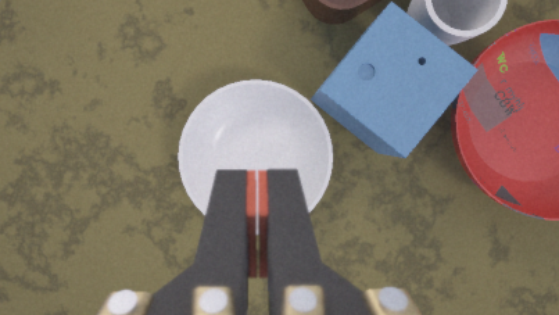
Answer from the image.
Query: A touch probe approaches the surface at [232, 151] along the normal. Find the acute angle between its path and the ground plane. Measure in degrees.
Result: 90
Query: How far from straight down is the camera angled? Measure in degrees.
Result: 3
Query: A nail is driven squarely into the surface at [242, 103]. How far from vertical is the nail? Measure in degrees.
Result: 41
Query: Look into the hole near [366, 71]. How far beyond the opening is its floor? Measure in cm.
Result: 0.3
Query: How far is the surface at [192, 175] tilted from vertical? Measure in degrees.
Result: 37
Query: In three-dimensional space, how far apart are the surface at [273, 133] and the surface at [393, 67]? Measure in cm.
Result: 11.3
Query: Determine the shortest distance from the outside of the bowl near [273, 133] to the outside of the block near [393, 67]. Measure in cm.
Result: 0.5
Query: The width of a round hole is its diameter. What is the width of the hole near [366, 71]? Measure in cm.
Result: 1.2
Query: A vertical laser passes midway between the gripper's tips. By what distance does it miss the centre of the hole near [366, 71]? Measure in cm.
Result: 8.8
